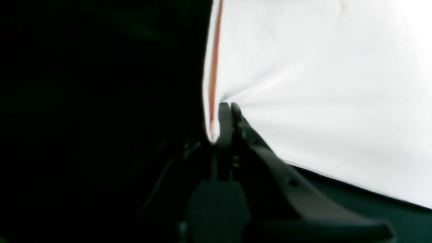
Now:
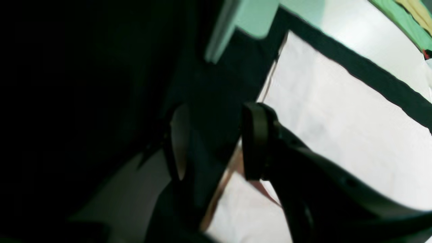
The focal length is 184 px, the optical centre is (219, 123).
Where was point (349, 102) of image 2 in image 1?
out of view
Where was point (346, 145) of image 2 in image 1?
out of view
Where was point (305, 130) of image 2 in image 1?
out of view
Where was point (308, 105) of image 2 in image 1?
out of view
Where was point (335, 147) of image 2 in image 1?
out of view
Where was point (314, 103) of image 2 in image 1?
out of view
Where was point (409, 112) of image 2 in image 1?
out of view
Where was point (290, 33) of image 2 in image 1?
out of view
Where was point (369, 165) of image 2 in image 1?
out of view
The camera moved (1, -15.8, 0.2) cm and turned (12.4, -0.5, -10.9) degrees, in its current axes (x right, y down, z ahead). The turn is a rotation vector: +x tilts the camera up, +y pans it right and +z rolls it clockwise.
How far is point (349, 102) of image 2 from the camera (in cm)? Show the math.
Same point in image 1: out of view, so can't triangulate
Depth by eye ≈ 30.1 cm
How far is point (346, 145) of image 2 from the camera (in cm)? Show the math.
Same point in image 1: out of view, so can't triangulate
Depth by eye ≈ 27.9 cm
